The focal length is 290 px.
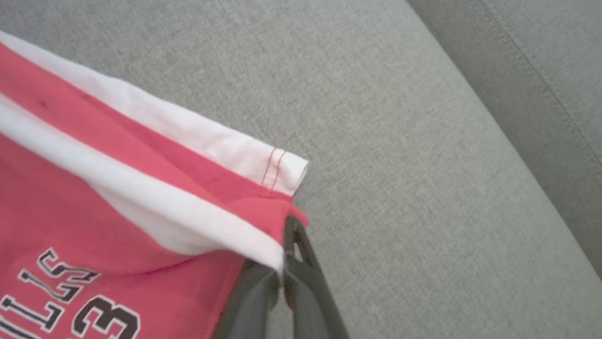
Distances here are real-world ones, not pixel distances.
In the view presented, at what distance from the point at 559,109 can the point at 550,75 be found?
34mm

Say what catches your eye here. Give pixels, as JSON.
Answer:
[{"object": "shorts", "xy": [51, 213]}]

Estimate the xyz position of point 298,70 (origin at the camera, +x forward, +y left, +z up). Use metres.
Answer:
(0.169, 0.002, 0.055)

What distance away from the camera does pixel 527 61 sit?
0.946ft

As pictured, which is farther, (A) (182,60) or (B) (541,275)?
(B) (541,275)

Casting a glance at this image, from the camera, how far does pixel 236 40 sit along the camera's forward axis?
0.164 m

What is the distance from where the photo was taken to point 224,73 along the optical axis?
15.5 cm

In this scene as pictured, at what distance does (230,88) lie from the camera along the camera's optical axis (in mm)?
153

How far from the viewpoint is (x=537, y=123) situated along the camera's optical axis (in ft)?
0.995

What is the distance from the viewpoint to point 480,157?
189 mm

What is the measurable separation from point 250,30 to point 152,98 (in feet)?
0.224

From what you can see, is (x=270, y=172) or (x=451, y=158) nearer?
(x=270, y=172)

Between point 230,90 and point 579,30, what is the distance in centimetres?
34.4

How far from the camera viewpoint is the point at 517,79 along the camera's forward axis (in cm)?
29.5

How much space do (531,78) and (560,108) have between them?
0.136 ft

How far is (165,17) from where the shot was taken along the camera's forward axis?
0.513ft

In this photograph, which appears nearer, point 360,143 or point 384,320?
point 384,320

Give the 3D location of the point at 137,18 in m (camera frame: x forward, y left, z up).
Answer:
(0.152, 0.086, 0.080)
